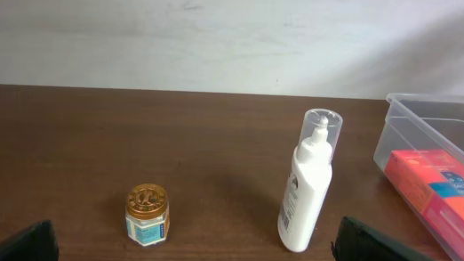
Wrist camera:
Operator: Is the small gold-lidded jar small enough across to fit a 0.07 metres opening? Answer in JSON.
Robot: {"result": true}
